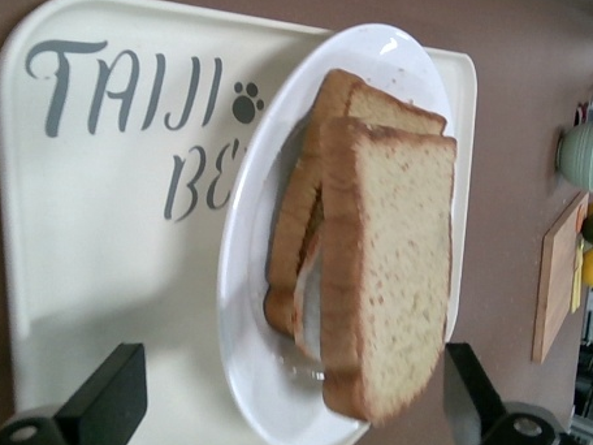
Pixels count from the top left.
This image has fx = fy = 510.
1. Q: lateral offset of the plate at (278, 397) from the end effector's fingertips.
Left by 0.6 inches
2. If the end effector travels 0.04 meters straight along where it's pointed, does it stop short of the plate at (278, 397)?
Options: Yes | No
Yes
